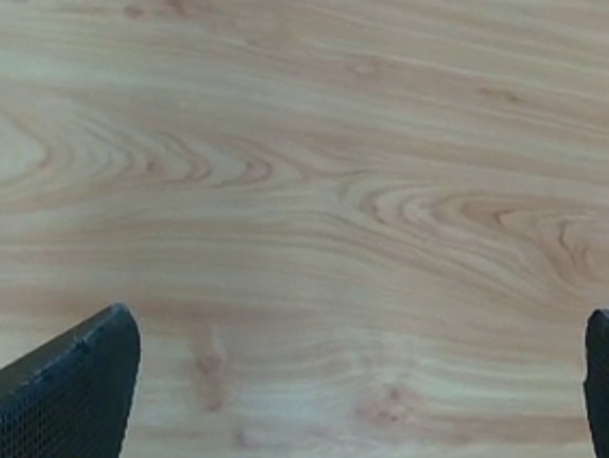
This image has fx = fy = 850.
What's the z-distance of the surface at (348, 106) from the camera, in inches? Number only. 16.7
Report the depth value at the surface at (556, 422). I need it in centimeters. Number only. 43.4
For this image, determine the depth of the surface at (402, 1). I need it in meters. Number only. 0.443
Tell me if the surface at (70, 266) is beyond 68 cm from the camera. no
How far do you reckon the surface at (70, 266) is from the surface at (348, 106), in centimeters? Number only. 15.5
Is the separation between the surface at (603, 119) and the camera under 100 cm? yes
